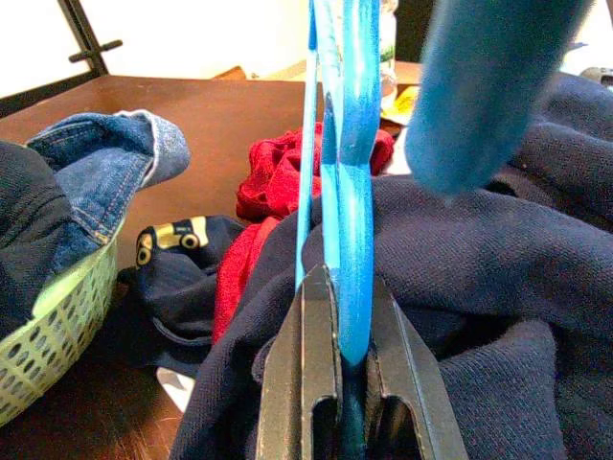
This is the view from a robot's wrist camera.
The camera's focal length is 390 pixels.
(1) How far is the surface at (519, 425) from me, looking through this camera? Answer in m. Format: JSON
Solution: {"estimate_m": 0.087}
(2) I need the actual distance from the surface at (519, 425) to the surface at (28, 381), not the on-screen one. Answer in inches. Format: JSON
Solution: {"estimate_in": 8.6}
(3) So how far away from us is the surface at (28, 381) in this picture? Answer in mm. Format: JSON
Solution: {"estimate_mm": 192}
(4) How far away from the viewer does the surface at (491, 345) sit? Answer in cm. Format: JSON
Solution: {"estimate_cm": 9.6}
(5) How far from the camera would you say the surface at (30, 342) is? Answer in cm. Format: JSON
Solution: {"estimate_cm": 17.8}
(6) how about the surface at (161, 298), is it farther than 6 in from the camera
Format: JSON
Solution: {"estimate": true}
